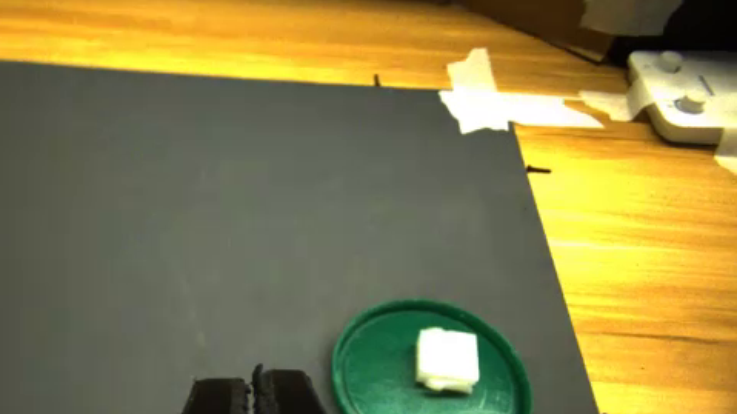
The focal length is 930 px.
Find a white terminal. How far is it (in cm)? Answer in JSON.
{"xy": [448, 365], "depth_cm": 33.7}
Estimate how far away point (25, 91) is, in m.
0.431
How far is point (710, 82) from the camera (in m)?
0.451
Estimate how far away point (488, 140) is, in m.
0.430
